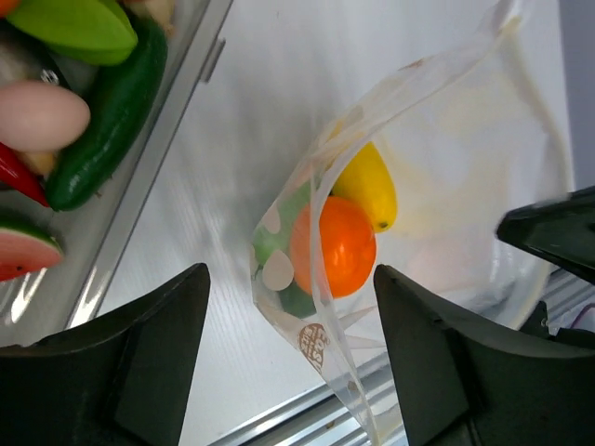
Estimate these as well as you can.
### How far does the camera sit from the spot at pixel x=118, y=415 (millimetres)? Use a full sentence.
The spot at pixel x=118, y=415 has a depth from the camera of 73 mm.

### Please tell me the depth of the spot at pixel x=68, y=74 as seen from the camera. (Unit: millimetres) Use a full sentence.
Looking through the camera, the spot at pixel x=68, y=74 is about 286 mm away.

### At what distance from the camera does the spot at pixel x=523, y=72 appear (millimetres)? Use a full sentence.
The spot at pixel x=523, y=72 has a depth from the camera of 555 mm.

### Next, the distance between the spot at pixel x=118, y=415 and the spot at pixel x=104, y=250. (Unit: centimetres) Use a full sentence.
Between the spot at pixel x=118, y=415 and the spot at pixel x=104, y=250, the distance is 27.9 cm.

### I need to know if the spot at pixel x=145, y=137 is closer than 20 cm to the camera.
No.

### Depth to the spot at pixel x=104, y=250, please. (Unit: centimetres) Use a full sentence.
The spot at pixel x=104, y=250 has a depth from the camera of 31.7 cm.

